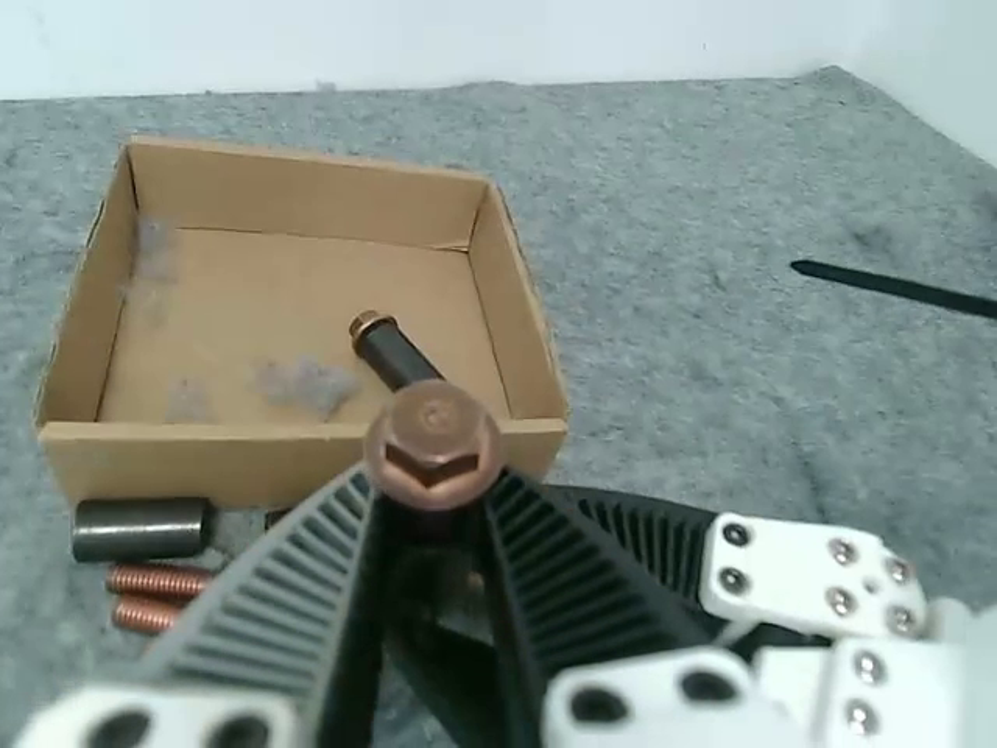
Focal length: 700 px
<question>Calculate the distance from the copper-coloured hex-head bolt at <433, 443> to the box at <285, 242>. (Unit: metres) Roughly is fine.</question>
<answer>Around 0.26 m, point to point.</answer>
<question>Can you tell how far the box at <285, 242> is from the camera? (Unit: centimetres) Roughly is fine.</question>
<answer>34 cm, roughly.</answer>
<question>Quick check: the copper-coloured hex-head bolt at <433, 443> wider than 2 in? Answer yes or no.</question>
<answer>no</answer>
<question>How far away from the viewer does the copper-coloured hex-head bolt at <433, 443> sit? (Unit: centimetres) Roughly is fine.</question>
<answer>It's 11 cm away.</answer>
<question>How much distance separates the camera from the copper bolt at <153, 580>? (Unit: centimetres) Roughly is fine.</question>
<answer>Approximately 21 cm.</answer>
